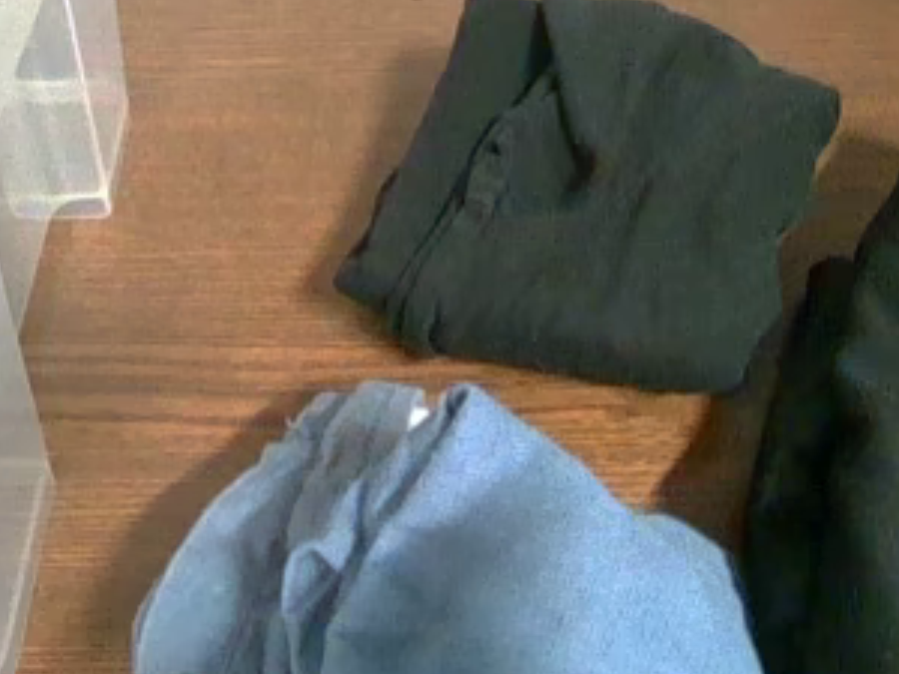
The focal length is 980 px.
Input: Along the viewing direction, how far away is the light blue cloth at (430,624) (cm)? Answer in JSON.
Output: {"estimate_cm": 17.3}
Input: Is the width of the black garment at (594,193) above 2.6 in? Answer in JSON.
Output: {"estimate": true}
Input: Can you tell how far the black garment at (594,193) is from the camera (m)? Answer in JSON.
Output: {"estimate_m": 0.281}
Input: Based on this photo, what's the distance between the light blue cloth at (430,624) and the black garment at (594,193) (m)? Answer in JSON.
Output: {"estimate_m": 0.146}
